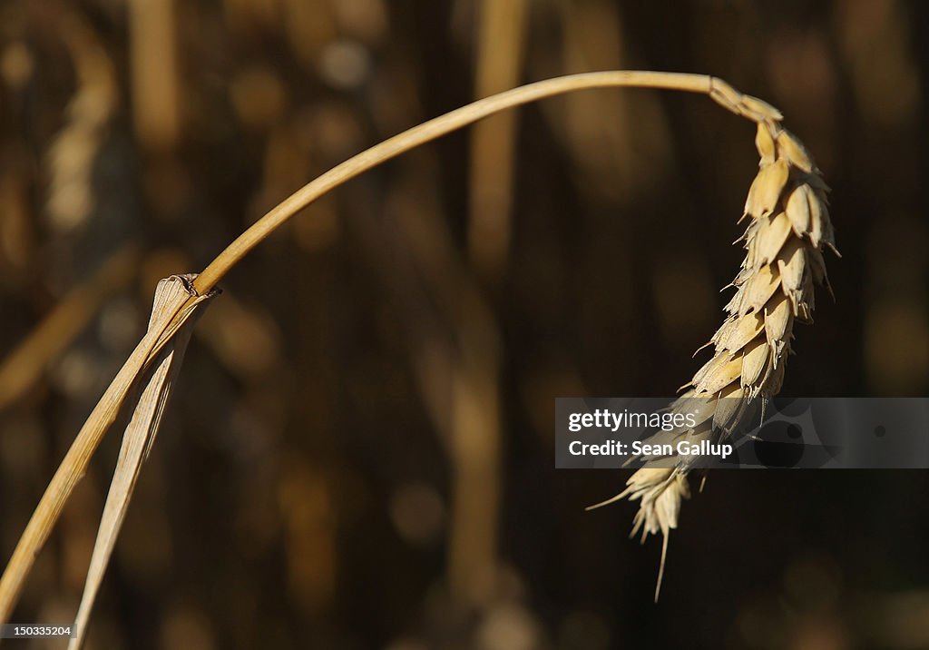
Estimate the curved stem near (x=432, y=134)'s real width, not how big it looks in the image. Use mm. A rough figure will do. 3 millimetres.
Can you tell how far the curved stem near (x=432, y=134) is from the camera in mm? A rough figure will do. 186 millimetres.
